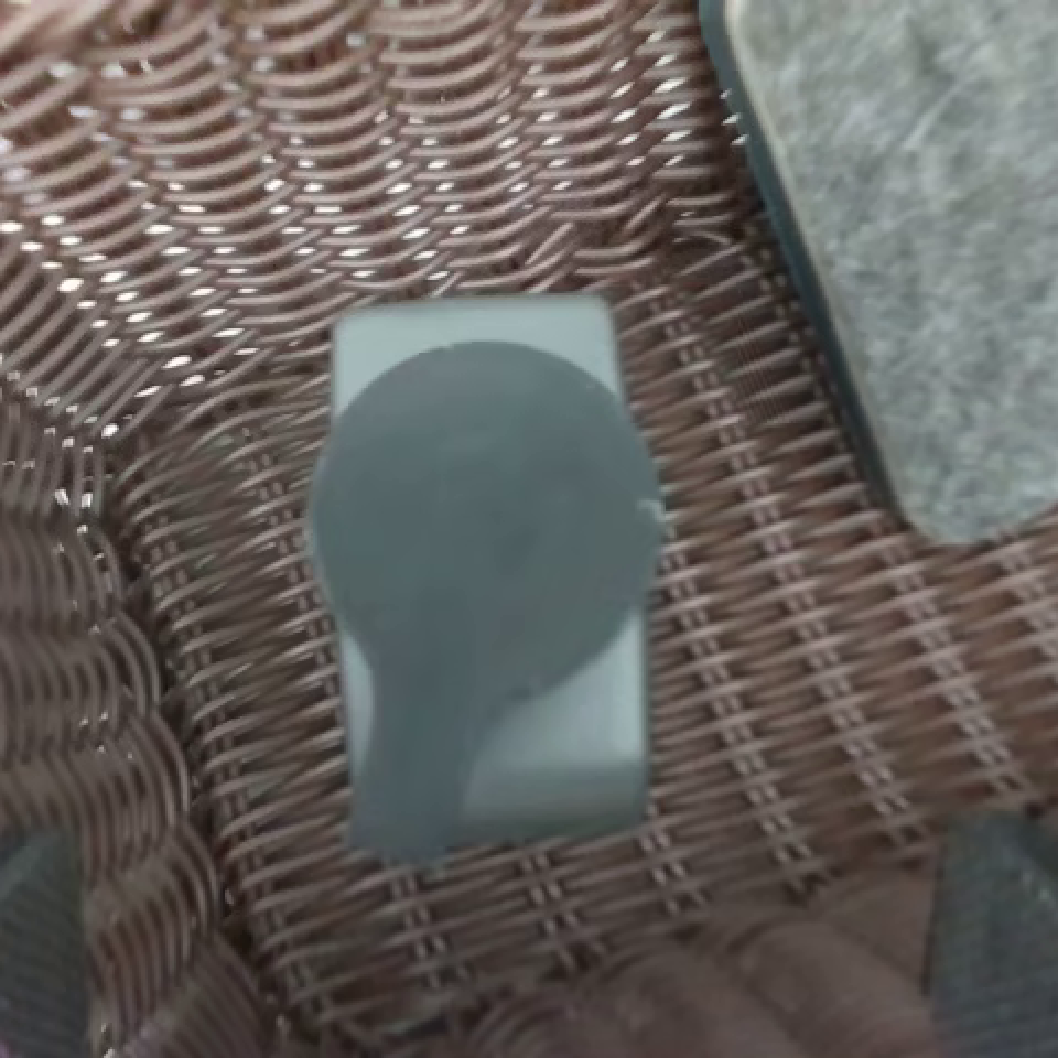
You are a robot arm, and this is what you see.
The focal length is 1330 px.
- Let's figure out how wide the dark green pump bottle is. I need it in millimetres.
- 32 mm
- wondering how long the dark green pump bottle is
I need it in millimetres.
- 64 mm
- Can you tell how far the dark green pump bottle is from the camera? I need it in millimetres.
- 123 mm
